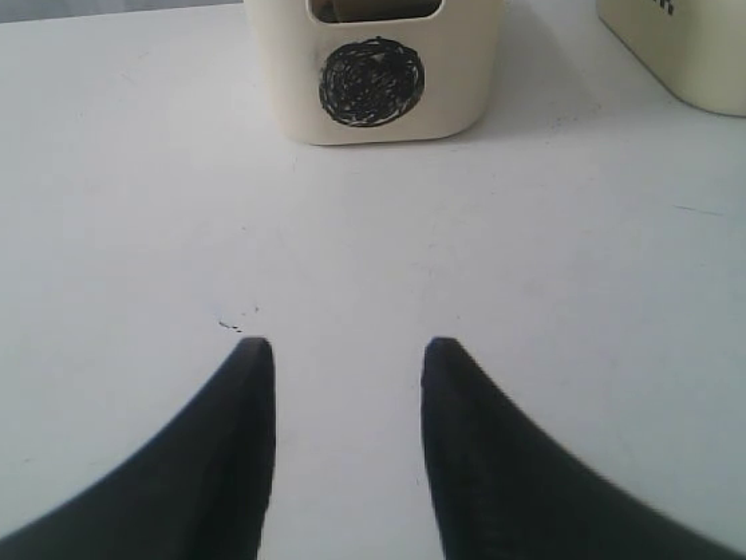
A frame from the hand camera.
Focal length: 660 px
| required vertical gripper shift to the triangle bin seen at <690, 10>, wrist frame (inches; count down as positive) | -1.7 |
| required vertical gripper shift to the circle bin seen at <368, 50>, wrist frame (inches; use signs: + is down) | -1.0 |
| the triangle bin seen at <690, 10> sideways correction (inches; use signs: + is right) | 7.9 |
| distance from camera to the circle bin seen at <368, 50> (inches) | 14.3 |
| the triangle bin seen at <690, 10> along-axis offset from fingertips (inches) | 11.7 |
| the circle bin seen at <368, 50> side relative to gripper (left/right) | right |
